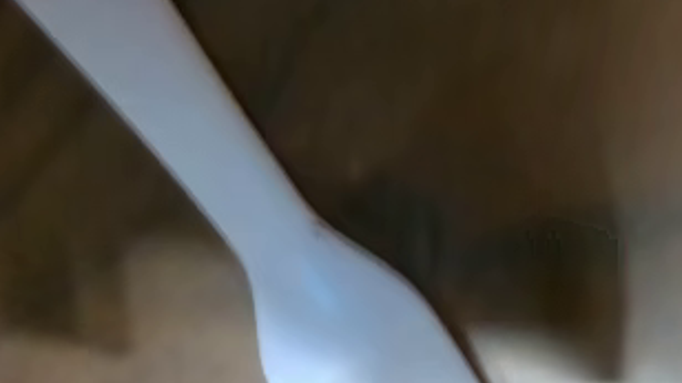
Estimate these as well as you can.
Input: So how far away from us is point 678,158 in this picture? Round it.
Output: 10 cm.
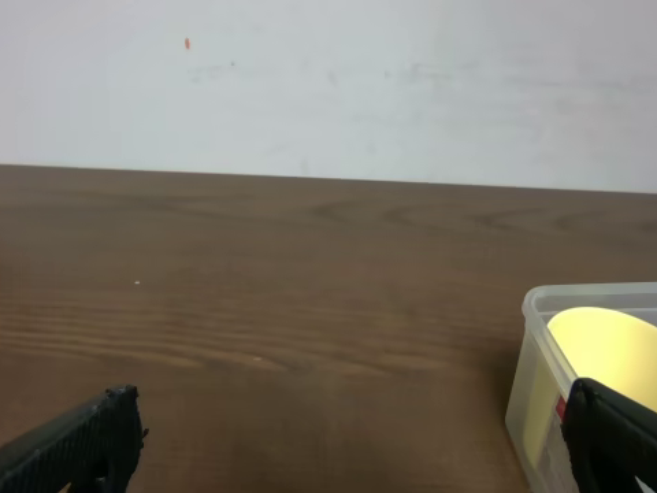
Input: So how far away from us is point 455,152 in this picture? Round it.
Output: 56 cm.
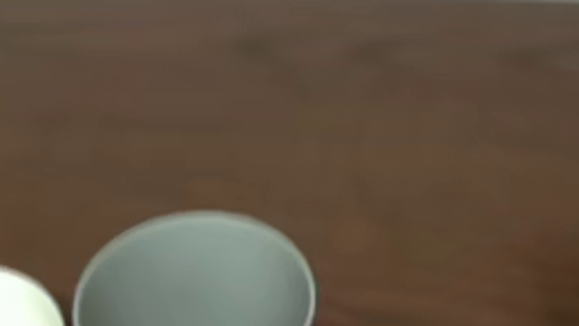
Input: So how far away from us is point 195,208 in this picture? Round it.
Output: 39 cm.
